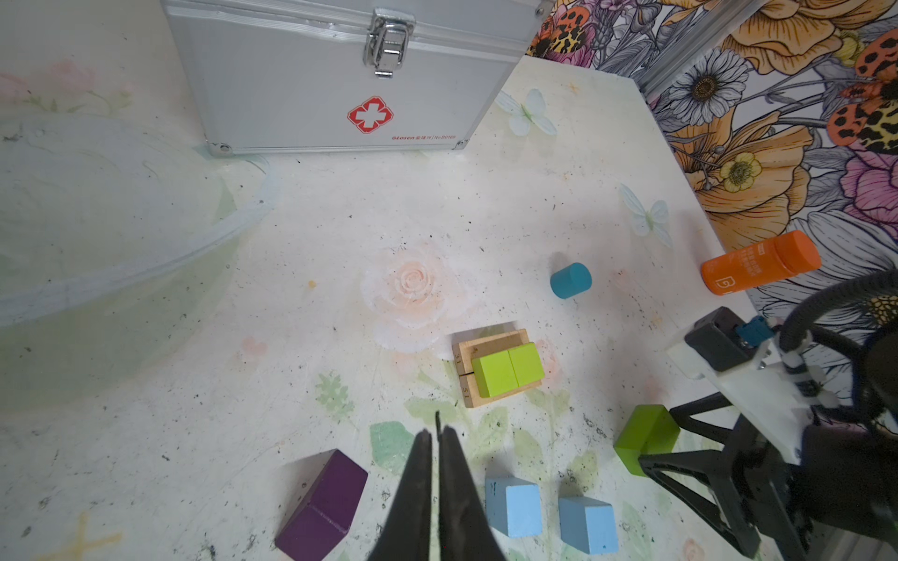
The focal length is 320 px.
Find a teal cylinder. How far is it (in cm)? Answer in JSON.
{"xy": [571, 281], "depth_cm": 33.0}
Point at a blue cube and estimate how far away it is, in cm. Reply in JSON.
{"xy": [513, 505], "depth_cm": 22.9}
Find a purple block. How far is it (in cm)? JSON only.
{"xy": [323, 505], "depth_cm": 18.7}
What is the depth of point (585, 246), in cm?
40.1
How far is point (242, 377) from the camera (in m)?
0.217
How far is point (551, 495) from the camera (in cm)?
27.3
